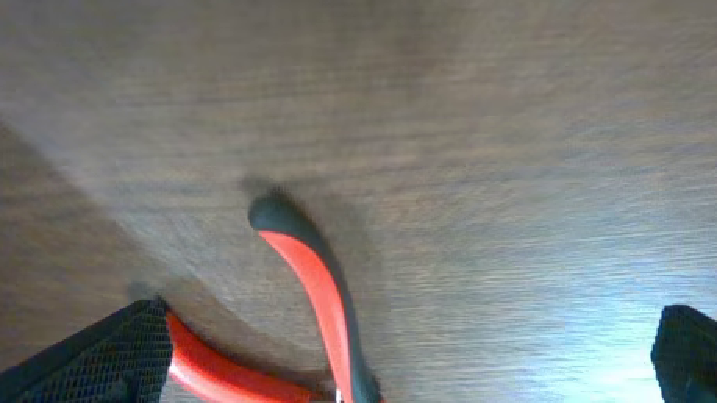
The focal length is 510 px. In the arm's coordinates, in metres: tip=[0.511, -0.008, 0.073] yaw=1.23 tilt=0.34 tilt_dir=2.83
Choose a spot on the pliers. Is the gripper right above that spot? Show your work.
Pliers: at (256, 395)
Where the gripper would land: (414, 228)
Error right in the image ~ -0.052 m
Error up in the image ~ -0.056 m
Image right, in the arm's axes = (cos(yaw), sin(yaw)) = (cos(1.23), sin(1.23)) = (0.334, 0.942)
Image up, in the arm's axes = (-sin(yaw), cos(yaw)) = (-0.942, 0.334)
Move = error right * image right + error up * image up = -0.052 * (0.334, 0.942) + (-0.056) * (-0.942, 0.334) = (0.035, -0.068) m
Goal = tip + move = (0.511, -0.008) + (0.035, -0.068) = (0.546, -0.076) m
Distance to move = sqrt(0.035**2 + (-0.068)**2) = 0.076 m
Lined up (within 0.02 m)? 0.076 >= 0.02, so no
